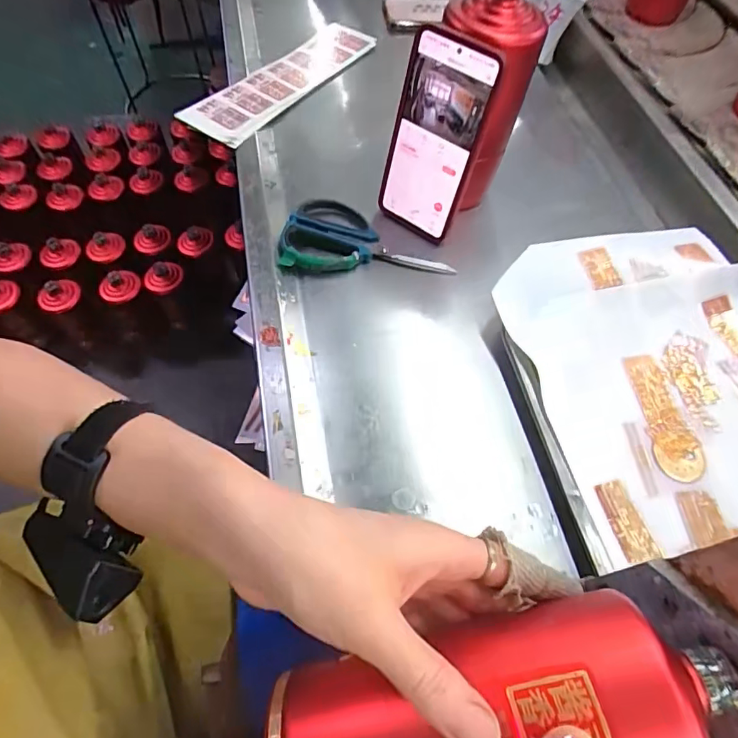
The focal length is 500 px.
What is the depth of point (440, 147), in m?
0.438
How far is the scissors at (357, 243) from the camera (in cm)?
48.2
